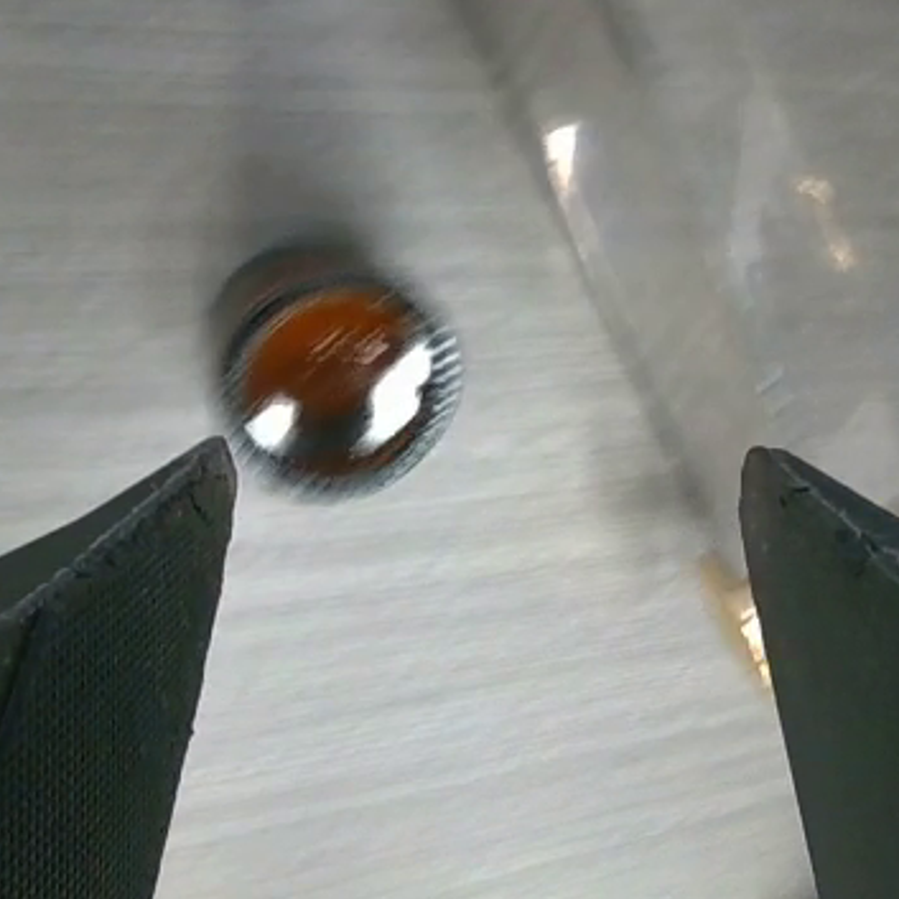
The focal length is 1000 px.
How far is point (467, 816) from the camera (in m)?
0.27
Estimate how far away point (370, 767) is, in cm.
25.3
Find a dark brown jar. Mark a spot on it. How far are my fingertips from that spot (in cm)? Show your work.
Where the fingertips would meet: at (496, 462), depth: about 14.9 cm
Dark brown jar: at (339, 373), depth: about 20.2 cm
Forward = object depth - fingertip depth = 20.2 - 14.9 = 5.3 cm
Right of the fingertips: about -3.3 cm
Down from the fingertips: about -1.1 cm
Distance = sqrt(forward^2 + right^2 + down^2) = sqrt(5.3^2 + (-3.3)^2 + (-1.1)^2) = 6.3 cm
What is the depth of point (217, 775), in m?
0.24
